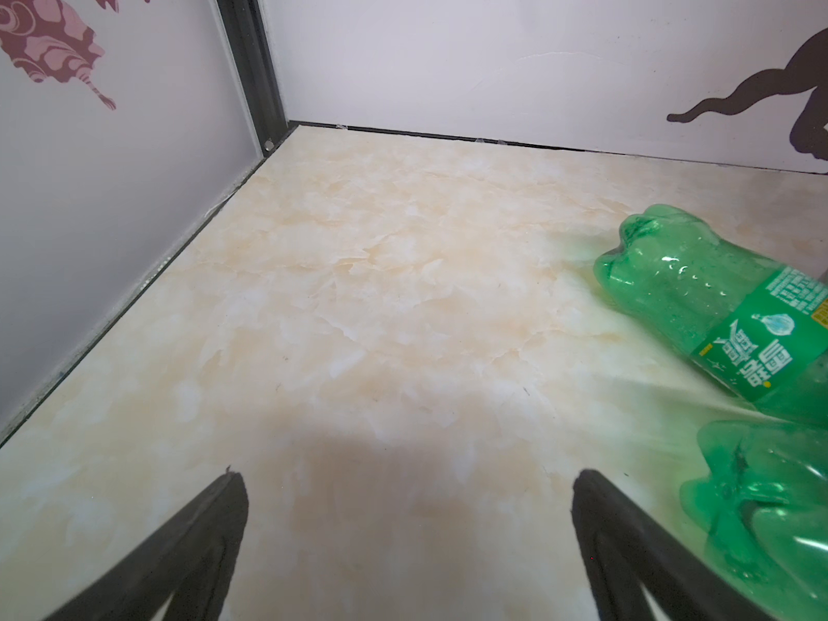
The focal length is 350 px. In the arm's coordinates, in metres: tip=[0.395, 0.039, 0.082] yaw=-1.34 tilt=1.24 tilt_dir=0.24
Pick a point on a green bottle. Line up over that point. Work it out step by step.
Green bottle: at (801, 350)
Where the gripper would land: (404, 555)
Offset right in the picture ≈ 0.174 m
Offset up in the picture ≈ 0.060 m
Picture right, in the arm's axes = (cos(yaw), sin(yaw)) = (cos(-1.34), sin(-1.34)) = (0.229, -0.973)
Picture up, in the arm's axes = (-sin(yaw), cos(yaw)) = (0.973, 0.229)
Move = offset right * picture right + offset up * picture up = 0.174 * (0.229, -0.973) + 0.060 * (0.973, 0.229) = (0.098, -0.156) m
New position = tip + move = (0.395, 0.039) + (0.098, -0.156) = (0.493, -0.117) m
Distance to move = sqrt(0.098^2 + (-0.156)^2) = 0.184 m
Lined up before the move (within 0.02 m)? 0.184 >= 0.02, so no
